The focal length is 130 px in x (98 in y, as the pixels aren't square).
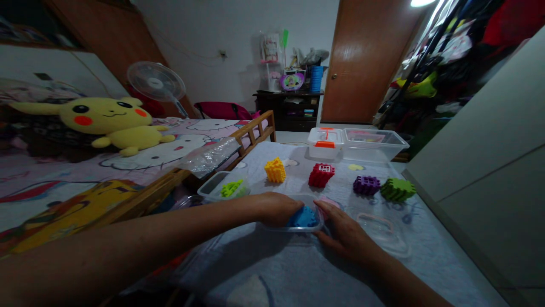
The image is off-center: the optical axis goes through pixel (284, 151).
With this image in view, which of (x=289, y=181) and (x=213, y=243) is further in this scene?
(x=289, y=181)

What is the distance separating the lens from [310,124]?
1914 millimetres

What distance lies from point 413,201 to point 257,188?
0.456 metres

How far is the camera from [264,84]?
6.145 ft

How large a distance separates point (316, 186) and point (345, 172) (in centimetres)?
14.4

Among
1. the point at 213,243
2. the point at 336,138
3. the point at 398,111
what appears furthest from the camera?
the point at 398,111

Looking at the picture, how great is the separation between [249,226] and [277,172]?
0.189m

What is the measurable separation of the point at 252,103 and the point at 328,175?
2211 mm

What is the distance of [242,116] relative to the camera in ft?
4.380

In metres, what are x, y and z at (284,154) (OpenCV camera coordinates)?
(0.002, 0.017, 0.607)

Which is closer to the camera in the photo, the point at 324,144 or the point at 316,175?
the point at 316,175

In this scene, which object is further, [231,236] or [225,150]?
[225,150]

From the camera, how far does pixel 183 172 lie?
40.1cm

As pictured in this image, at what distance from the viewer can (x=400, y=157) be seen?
1.436 metres

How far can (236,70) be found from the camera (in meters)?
1.897

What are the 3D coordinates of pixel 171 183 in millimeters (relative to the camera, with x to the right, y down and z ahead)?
(-319, 120, 375)

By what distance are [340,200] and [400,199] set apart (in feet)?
0.535

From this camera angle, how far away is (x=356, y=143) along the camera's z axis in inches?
20.21

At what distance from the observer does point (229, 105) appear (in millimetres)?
1217

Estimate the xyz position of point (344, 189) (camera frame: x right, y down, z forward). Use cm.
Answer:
(19.0, 16.1, 41.6)

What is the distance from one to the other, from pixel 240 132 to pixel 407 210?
73.7 centimetres

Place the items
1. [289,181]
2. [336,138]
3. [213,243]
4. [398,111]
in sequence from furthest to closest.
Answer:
[398,111] > [336,138] > [289,181] > [213,243]

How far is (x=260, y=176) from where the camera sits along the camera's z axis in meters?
0.486
